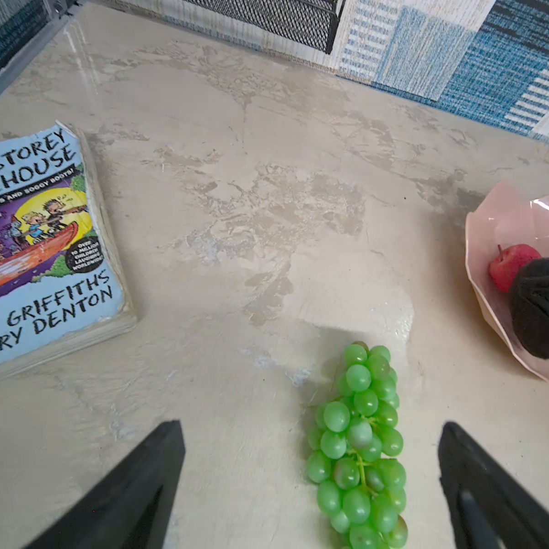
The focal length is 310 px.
From the middle of the image, which direction, left or right, should a sideways sweep go so that it reaches the border having never met the red apple?
Answer:
left
If the gripper must move toward the red apple, should it shift right or left in the camera image?
Answer:
right
If the robot shifts sideways to the camera's right, does it go away from or toward the pale-pink scalloped fruit bowl near (509, 220)?
Answer:
toward
